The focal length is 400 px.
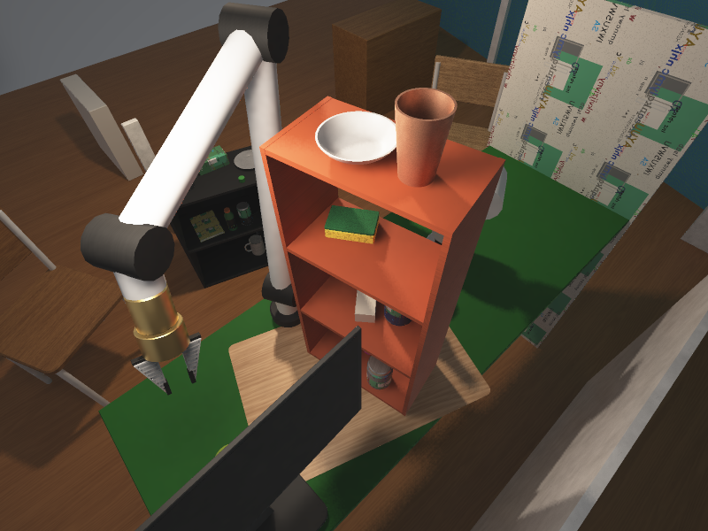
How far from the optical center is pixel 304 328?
3.171 ft

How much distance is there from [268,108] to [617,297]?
7.539 ft

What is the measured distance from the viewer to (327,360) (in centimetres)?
56.6

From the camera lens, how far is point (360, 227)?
0.723 m

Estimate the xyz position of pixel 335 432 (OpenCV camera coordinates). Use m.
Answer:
(-0.037, 0.338, 0.820)

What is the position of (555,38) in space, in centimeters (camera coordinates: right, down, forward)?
(61.2, -69.0, 122.8)

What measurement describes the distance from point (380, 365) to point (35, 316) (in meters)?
1.604

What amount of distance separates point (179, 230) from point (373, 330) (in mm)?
1556

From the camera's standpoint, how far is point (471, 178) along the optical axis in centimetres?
52.1

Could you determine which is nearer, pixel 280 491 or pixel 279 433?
pixel 279 433

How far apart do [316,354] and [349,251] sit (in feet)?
1.425

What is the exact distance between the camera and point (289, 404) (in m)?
0.553

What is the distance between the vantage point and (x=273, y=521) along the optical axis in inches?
32.74

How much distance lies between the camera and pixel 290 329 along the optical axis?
1.119 meters

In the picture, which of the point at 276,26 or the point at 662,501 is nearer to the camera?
the point at 276,26

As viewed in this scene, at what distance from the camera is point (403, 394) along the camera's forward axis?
0.993 meters

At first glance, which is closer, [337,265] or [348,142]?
[348,142]
